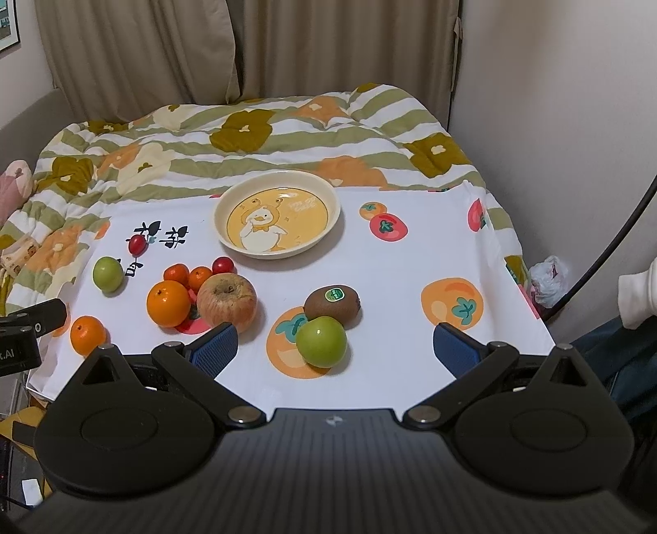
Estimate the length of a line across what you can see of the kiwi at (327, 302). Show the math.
Physical size ≈ 6.4 cm
Opposite edges: (305, 299), (360, 307)
Apparent size = √((360 − 305)² + (307 − 299)²) = 56 px
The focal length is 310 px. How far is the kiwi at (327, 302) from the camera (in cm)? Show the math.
Depth = focal length × physical size ÷ apparent size = 310 × 6.4 ÷ 56 = 35.4 cm
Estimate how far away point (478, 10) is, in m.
0.876
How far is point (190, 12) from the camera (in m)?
0.889
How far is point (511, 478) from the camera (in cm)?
3.4
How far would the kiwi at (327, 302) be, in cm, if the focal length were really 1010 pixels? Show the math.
Depth = focal length × physical size ÷ apparent size = 1010 × 6.4 ÷ 56 = 115.4 cm
